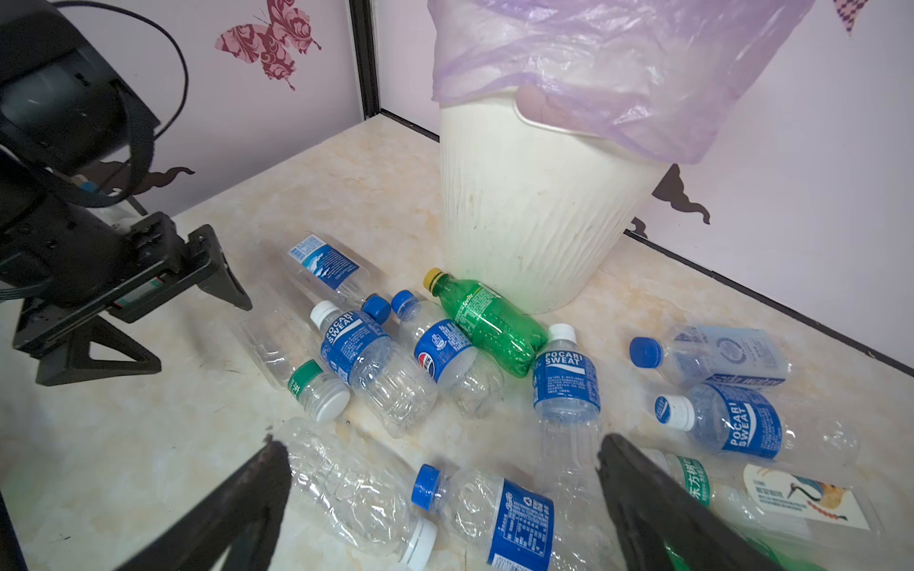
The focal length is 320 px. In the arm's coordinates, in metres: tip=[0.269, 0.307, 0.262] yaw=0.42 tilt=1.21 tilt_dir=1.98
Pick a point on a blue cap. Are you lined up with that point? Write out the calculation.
Blue cap: at (426, 480)
Where the gripper would land if it went straight down: (430, 536)
Offset right in the picture ≈ -0.004 m
Offset up in the picture ≈ 0.036 m
Picture right, in the arm's axes = (cos(yaw), sin(yaw)) = (cos(0.42), sin(0.42)) = (0.913, 0.408)
Picture up, in the arm's axes = (-sin(yaw), cos(yaw)) = (-0.408, 0.913)
Move = offset right × picture right + offset up × picture up = -0.004 × (0.913, 0.408) + 0.036 × (-0.408, 0.913) = (-0.018, 0.031) m
Target = tip + move = (0.269, 0.307) + (-0.018, 0.031) = (0.251, 0.338) m
Distance to move = √((-0.018)² + 0.031²) = 0.036 m
Lined up (within 0.02 m)? 0.036 ≥ 0.02, so no
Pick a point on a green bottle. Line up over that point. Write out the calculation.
Green bottle: at (500, 329)
Where the gripper would land if it went straight down: (430, 536)
Offset right in the picture ≈ 0.072 m
Offset up in the picture ≈ 0.165 m
Picture right, in the arm's axes = (cos(yaw), sin(yaw)) = (cos(0.42), sin(0.42)) = (0.913, 0.408)
Picture up, in the arm's axes = (-sin(yaw), cos(yaw)) = (-0.408, 0.913)
Move = offset right × picture right + offset up × picture up = 0.072 × (0.913, 0.408) + 0.165 × (-0.408, 0.913) = (-0.002, 0.180) m
Target = tip + move = (0.269, 0.307) + (-0.002, 0.180) = (0.267, 0.487) m
Distance to move = √((-0.002)² + 0.180²) = 0.180 m
Lined up already (within 0.02 m)? 0.180 ≥ 0.02, so no
